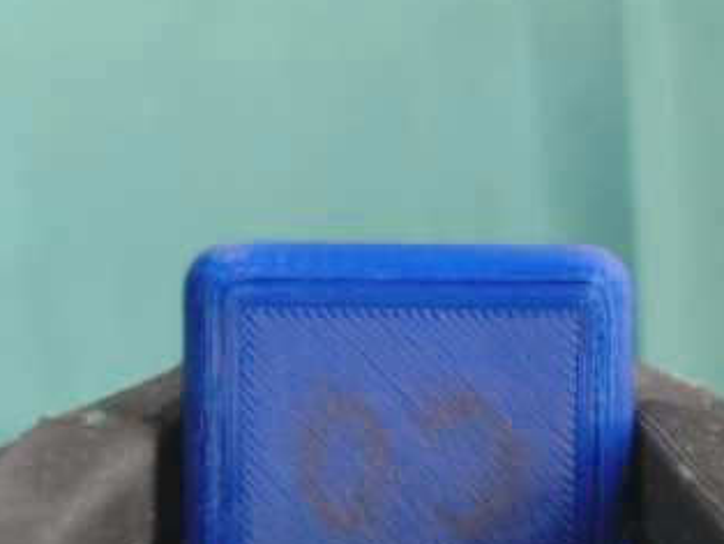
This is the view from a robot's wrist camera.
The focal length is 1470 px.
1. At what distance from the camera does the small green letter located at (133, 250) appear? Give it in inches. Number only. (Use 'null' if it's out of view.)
null
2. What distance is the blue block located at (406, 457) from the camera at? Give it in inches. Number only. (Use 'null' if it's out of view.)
5.4
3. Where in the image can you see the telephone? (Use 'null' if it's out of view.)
null
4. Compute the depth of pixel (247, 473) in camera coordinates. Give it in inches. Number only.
5.4
